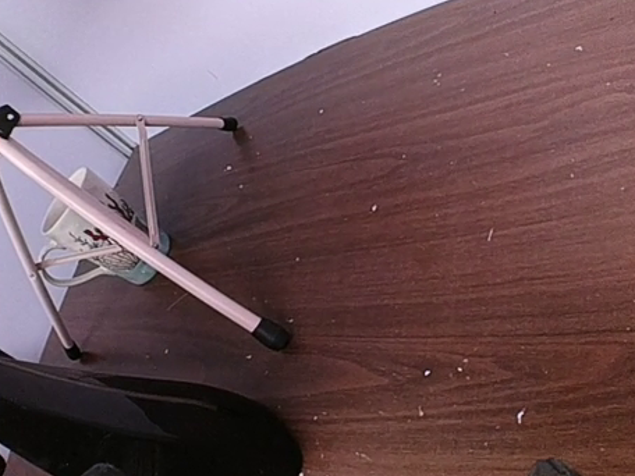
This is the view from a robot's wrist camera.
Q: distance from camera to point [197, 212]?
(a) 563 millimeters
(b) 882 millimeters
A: a
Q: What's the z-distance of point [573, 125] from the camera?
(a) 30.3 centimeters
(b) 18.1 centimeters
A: a
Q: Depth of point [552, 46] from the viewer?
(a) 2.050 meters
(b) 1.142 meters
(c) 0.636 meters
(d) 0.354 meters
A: d
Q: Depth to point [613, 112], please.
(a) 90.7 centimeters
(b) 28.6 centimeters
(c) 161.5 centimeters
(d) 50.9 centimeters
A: b
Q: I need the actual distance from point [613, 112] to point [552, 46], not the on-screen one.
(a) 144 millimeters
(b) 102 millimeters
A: b
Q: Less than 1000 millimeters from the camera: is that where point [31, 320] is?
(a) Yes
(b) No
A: a
